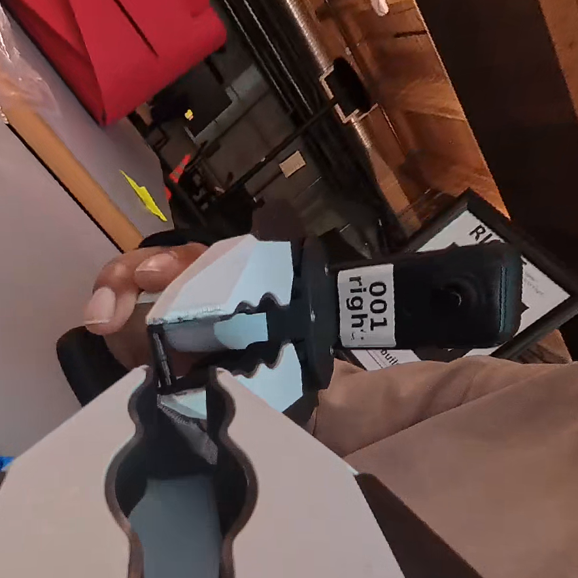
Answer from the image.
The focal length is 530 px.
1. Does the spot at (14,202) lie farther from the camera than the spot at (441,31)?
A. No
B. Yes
A.
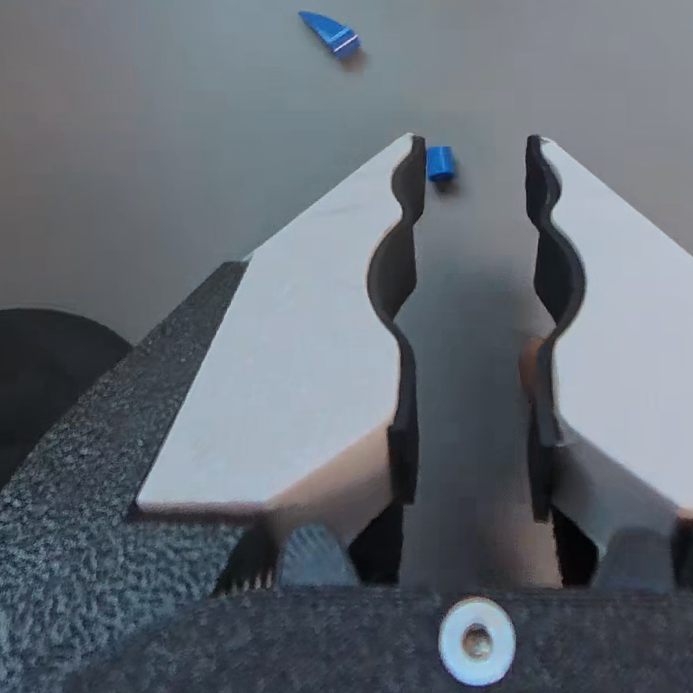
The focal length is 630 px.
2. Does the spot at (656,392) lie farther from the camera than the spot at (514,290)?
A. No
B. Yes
A.
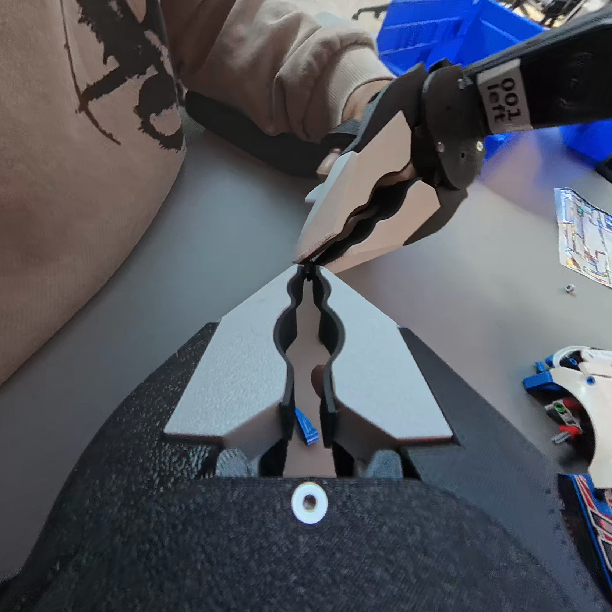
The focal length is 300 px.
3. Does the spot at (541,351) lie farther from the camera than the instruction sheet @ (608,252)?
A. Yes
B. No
B.
